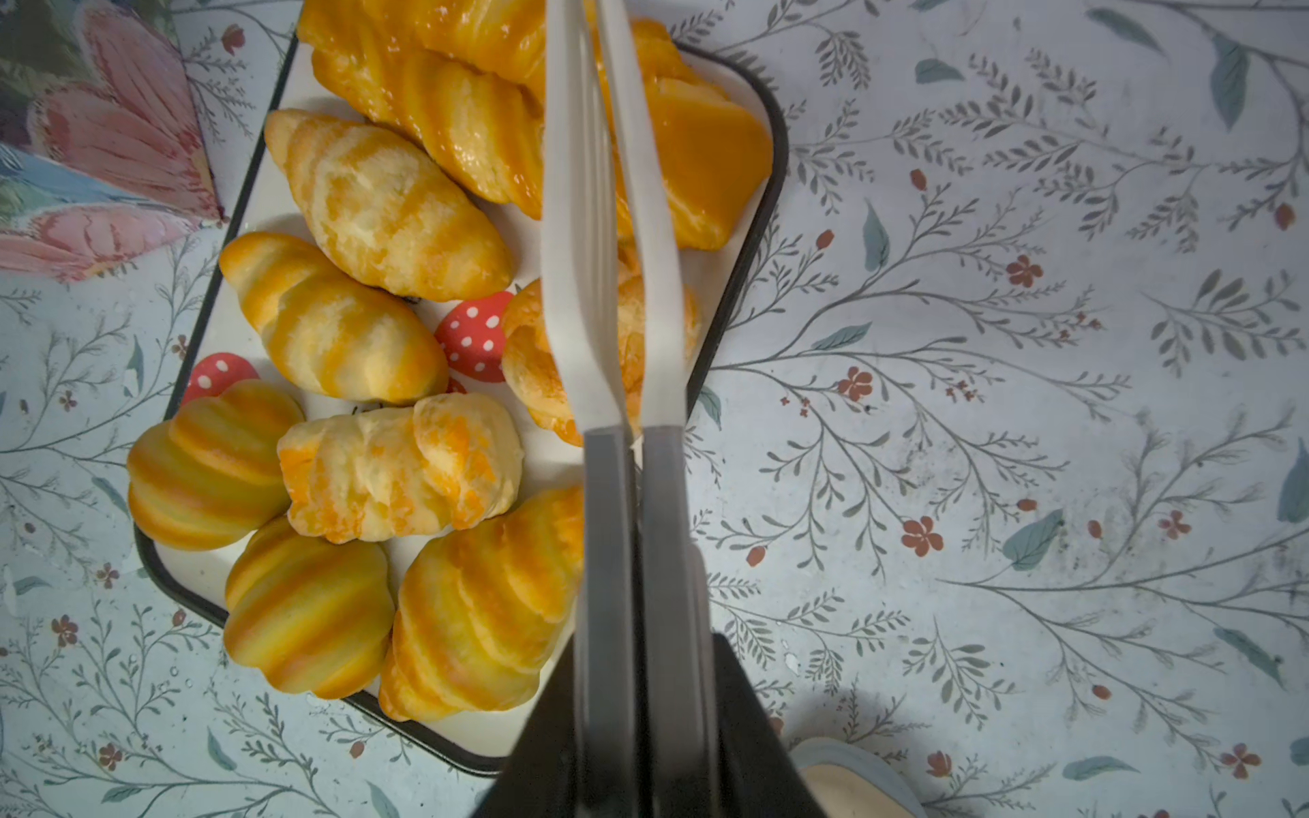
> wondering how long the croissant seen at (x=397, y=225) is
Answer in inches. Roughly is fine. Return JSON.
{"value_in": 5}
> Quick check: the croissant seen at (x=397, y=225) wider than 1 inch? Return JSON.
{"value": true}
